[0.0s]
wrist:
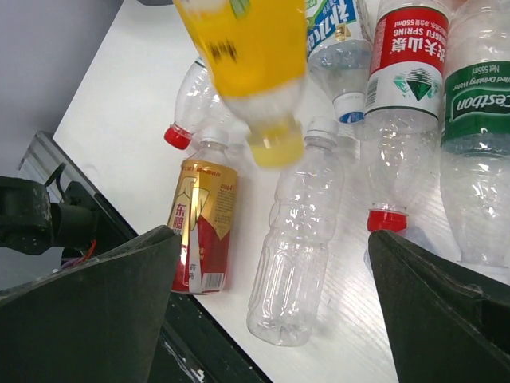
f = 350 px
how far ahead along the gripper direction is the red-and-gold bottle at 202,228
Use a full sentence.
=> The gripper's remaining advance to be level with the red-and-gold bottle at 202,228 is 4.6 in.
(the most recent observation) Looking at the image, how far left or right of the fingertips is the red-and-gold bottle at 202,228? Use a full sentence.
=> The side offset from the fingertips to the red-and-gold bottle at 202,228 works out to 3.0 in left.
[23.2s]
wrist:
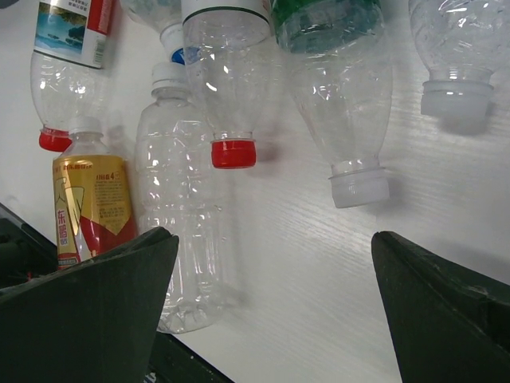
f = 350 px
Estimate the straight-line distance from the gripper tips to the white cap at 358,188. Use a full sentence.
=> From the end effector fingertips to the white cap at 358,188 it is 2.6 in.
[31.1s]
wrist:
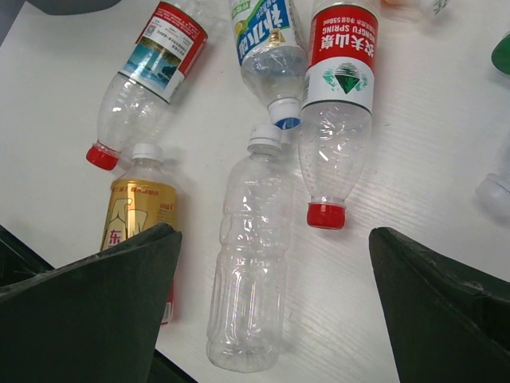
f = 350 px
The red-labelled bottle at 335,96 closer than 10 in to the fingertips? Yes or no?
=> yes
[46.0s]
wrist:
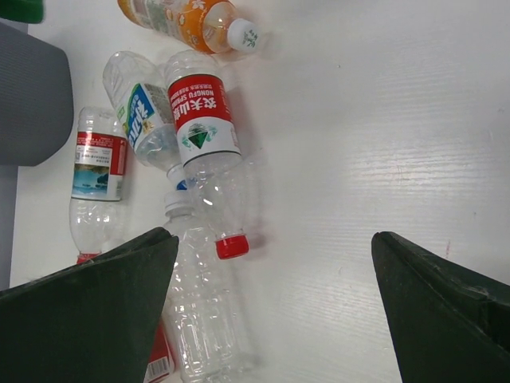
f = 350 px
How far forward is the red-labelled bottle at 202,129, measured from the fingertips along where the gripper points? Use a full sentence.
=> Projected onto the approach axis, the distance from the fingertips to the red-labelled bottle at 202,129 comes to 7.3 in.
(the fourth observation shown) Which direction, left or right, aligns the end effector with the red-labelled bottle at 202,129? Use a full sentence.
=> Horizontally, the red-labelled bottle at 202,129 is offset from the gripper to the left.
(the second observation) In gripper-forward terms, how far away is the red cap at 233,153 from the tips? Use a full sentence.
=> The approach-axis offset between the TCP and the red cap at 233,153 is 3.7 in.
